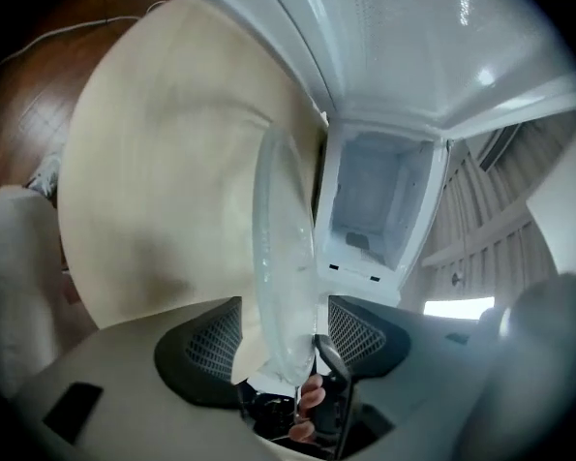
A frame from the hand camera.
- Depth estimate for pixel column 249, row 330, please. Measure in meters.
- 0.197 m.
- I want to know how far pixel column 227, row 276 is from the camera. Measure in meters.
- 0.127 m.
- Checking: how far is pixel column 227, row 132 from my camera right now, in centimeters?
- 8.7 cm.
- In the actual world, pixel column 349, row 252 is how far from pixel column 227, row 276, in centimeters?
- 32.0 cm.
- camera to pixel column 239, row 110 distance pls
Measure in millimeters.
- 89 mm.
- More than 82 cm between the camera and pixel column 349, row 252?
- No.
